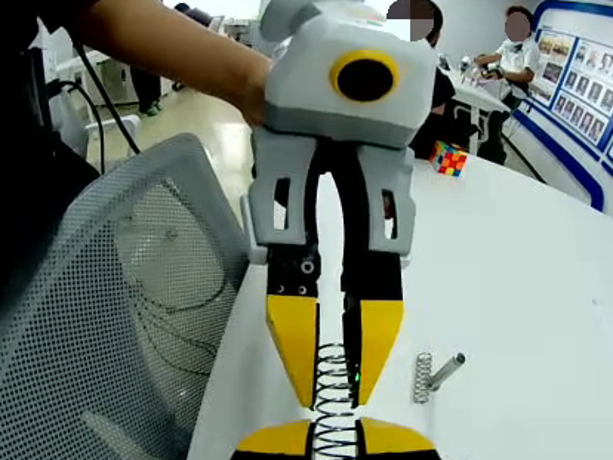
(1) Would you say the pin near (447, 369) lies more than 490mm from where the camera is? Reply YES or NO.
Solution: NO
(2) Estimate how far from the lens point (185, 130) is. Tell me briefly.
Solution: About 2533mm from the camera.
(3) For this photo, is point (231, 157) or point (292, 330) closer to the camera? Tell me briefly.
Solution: Point (292, 330) is nearer.
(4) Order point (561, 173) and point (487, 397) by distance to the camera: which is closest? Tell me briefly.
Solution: Point (487, 397) is in front.
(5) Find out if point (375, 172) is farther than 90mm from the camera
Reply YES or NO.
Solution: YES
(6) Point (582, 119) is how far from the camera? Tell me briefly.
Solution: 2065mm from the camera.
